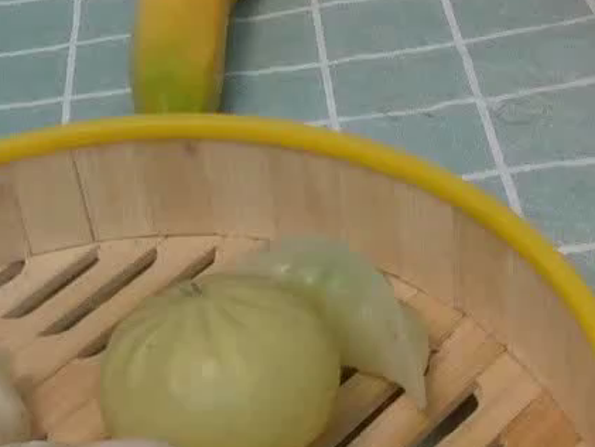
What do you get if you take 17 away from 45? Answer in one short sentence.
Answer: 45 minus 17 is 28.
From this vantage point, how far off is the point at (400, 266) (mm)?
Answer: 323mm
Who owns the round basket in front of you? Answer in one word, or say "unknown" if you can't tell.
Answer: Unknown
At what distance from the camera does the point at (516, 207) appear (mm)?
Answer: 383mm
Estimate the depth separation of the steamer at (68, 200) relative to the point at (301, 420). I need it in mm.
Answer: 90mm
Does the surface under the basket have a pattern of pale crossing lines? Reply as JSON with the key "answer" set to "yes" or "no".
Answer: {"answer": "yes"}
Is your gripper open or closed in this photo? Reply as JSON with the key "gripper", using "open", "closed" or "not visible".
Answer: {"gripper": "not visible"}
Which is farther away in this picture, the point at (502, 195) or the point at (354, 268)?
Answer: The point at (502, 195)
